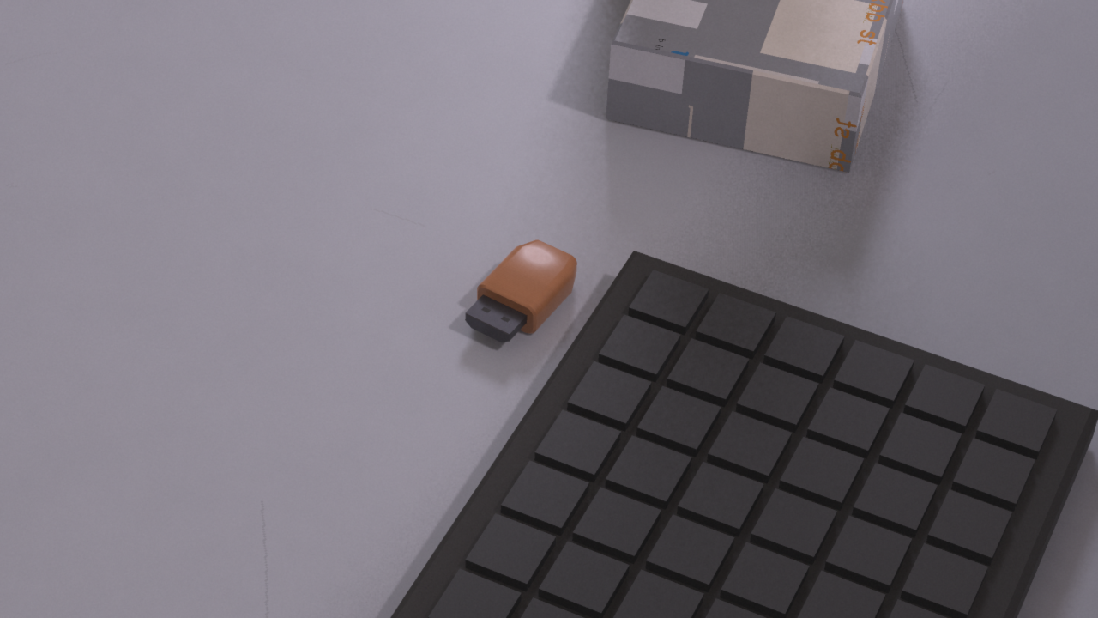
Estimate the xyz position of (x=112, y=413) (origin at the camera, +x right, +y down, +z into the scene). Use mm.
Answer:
(-112, 27, 612)

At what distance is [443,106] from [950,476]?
0.20 metres

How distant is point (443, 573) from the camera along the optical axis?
1.840 feet

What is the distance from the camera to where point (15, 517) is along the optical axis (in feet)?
1.92

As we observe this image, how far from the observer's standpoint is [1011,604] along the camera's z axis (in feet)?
1.84

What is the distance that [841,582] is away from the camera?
56.0 centimetres

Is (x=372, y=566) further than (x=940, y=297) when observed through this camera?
No

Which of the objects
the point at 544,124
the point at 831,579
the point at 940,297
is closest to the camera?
the point at 831,579

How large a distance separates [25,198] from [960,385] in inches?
10.37

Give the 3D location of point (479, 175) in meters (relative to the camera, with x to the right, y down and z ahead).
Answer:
(-0.020, -0.038, 0.683)

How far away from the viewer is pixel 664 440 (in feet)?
1.94

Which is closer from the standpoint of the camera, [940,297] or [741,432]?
[741,432]

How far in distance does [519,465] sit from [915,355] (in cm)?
11.0

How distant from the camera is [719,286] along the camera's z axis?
0.63 meters

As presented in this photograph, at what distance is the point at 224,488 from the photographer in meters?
0.60

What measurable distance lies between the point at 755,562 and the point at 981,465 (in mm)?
66

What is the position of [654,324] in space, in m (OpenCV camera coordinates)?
(0.027, 0.004, 0.623)

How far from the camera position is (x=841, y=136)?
2.234ft

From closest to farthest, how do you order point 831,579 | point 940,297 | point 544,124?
point 831,579, point 940,297, point 544,124

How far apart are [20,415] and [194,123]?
12.2 cm

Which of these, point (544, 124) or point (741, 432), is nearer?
point (741, 432)

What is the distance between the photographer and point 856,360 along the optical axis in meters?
0.61

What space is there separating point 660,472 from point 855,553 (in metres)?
0.05
